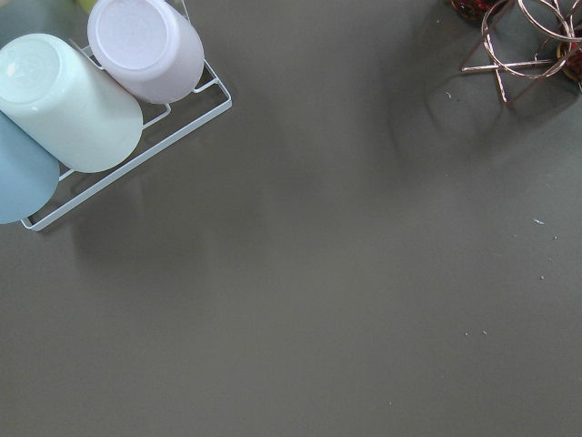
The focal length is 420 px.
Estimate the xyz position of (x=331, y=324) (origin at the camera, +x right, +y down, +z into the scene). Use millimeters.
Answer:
(37, 97, 395)

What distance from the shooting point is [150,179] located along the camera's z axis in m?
0.413

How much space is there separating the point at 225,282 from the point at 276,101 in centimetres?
19.0

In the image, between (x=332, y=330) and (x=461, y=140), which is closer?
(x=332, y=330)

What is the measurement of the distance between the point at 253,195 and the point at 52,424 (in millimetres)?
271

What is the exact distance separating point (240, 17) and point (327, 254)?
267 millimetres

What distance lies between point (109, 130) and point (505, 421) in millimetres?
417

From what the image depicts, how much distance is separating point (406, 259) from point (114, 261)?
10.96 inches

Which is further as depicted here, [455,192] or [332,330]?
[455,192]

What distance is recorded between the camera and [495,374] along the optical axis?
1.289 feet

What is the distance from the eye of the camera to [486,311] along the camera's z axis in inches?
15.87

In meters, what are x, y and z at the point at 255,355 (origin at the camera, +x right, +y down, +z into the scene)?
(-0.033, 0.123, 0.387)

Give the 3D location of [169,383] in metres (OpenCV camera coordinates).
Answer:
(-0.109, 0.146, 0.380)

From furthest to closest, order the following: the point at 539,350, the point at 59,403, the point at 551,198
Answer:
the point at 551,198 > the point at 539,350 > the point at 59,403

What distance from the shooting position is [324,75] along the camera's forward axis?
441 mm

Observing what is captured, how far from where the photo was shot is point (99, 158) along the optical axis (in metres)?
0.314

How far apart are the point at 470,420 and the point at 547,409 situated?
0.245 ft

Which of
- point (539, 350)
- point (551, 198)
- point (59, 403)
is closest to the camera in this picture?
point (59, 403)

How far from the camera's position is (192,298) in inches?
15.53

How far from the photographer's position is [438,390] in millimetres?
388

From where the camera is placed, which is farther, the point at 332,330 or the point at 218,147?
the point at 218,147

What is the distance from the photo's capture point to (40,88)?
25.6cm

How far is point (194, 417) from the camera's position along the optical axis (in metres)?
0.375
